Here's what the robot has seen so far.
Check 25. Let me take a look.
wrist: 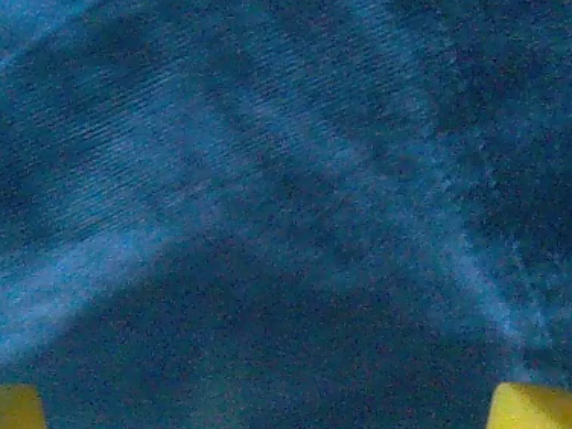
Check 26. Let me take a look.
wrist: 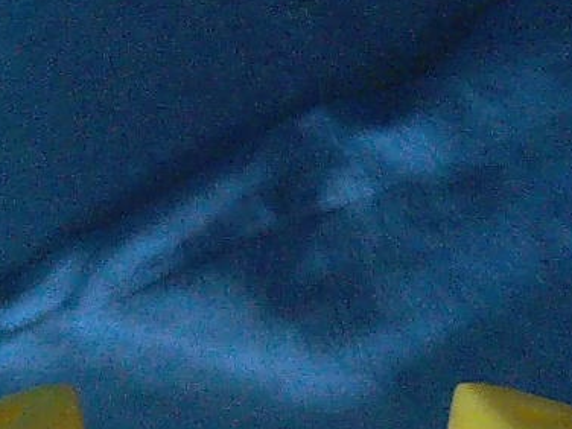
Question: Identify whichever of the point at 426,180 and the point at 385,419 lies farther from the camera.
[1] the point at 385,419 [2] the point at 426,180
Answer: 1

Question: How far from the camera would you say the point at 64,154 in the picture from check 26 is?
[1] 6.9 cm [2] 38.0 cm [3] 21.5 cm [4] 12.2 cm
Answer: 4

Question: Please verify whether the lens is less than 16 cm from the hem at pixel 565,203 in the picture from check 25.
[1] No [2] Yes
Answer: 2

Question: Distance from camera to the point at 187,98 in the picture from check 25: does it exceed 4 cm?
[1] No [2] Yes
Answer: 2

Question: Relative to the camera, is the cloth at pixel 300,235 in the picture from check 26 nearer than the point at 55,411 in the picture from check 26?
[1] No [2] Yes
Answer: 1

